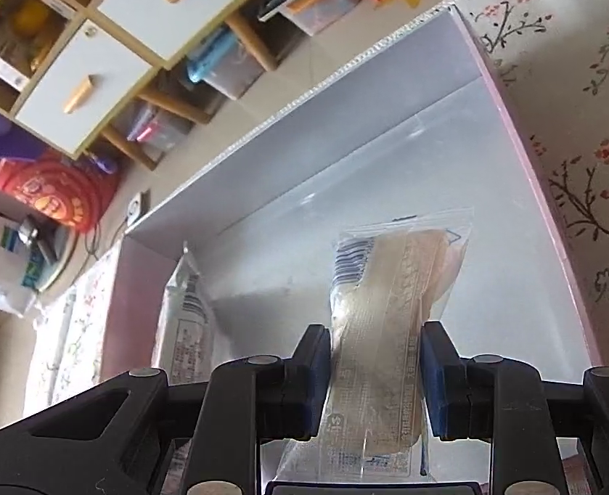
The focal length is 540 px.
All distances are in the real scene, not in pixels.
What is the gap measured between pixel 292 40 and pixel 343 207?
3.123 feet

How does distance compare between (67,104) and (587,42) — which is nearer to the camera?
(587,42)

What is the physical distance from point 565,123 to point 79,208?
4.828 feet

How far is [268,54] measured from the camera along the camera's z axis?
1114 millimetres

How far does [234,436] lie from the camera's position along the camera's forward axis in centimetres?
7.3

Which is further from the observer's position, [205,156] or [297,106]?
[205,156]

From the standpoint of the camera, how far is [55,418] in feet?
0.25

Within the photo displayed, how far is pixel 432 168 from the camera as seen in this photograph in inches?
9.67

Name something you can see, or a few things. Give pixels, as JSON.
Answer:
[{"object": "cookie packet", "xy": [186, 322]}]

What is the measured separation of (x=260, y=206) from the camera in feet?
1.06

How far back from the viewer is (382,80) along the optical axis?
0.829 feet

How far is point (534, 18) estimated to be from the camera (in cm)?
24.0

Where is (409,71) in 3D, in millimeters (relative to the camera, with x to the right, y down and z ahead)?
(49, -84, 247)

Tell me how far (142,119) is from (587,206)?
120.8 centimetres

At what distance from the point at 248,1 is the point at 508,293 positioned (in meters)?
0.99

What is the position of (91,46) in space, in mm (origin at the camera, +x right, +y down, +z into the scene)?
(-458, -409, 1023)

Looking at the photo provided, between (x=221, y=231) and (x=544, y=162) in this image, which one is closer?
(x=544, y=162)

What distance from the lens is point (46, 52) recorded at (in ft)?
3.57
